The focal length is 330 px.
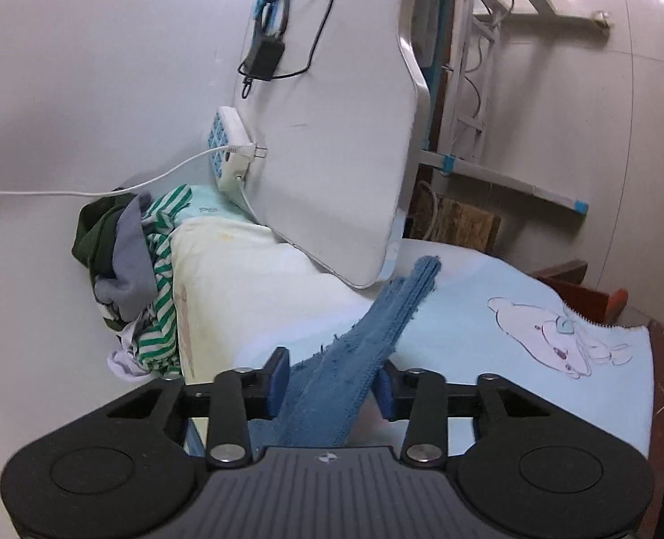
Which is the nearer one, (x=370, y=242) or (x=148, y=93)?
(x=370, y=242)

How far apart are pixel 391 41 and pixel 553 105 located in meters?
0.655

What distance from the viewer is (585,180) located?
1.916 feet

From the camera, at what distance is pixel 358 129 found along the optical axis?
271 millimetres

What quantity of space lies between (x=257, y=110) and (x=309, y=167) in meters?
0.182

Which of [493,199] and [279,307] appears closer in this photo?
[279,307]

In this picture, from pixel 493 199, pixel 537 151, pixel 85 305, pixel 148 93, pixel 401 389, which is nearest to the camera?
pixel 401 389

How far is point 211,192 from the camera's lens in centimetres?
55.4

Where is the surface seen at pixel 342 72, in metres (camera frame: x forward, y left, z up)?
(0.281, -0.010, 0.191)

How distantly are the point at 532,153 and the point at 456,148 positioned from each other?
20.0 cm

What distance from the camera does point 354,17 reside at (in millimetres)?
257

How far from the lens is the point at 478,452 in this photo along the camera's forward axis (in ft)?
0.176

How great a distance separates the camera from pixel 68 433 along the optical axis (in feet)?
0.156

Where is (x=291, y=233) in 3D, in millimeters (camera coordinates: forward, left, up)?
(372, 45, 41)

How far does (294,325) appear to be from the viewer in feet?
0.786

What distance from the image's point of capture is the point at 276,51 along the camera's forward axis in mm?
370

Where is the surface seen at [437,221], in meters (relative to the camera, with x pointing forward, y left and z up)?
(0.472, -0.156, 0.072)

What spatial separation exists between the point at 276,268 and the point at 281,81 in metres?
0.251

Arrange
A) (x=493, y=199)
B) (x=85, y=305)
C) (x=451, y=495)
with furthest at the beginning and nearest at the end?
(x=493, y=199)
(x=85, y=305)
(x=451, y=495)

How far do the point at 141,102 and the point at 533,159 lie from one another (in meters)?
0.862

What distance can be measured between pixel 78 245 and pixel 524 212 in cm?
96.9

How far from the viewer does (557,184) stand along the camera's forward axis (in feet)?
2.101

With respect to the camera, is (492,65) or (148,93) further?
(492,65)
